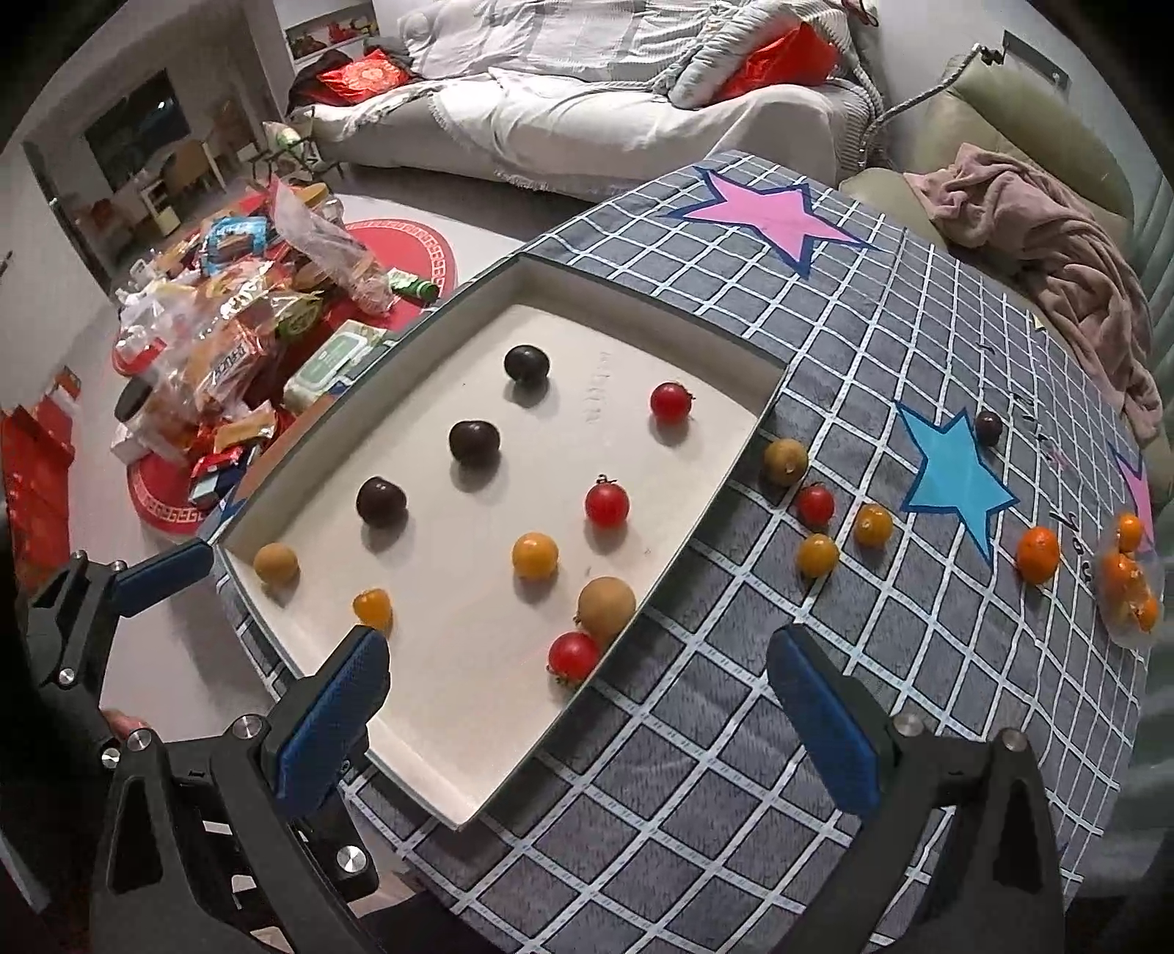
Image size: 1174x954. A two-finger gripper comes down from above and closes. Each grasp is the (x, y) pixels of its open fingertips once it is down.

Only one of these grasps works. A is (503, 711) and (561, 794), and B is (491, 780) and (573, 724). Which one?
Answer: A

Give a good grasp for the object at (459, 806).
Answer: [[531, 700], [581, 743]]

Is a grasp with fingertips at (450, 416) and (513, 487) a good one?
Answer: Yes

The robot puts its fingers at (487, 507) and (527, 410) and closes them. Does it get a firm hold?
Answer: No

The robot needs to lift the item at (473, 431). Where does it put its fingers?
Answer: [[439, 457], [519, 444]]

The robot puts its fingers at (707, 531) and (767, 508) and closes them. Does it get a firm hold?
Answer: No

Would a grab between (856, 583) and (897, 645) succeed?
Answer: No

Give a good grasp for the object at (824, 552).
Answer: [[788, 528], [835, 592]]

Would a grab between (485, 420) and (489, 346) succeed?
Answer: No

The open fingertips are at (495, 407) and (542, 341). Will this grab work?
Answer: Yes

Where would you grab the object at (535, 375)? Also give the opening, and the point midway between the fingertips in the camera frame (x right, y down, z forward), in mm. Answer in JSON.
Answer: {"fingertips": [[525, 341], [528, 415]], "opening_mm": 63, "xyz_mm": [-30, -78, 271]}

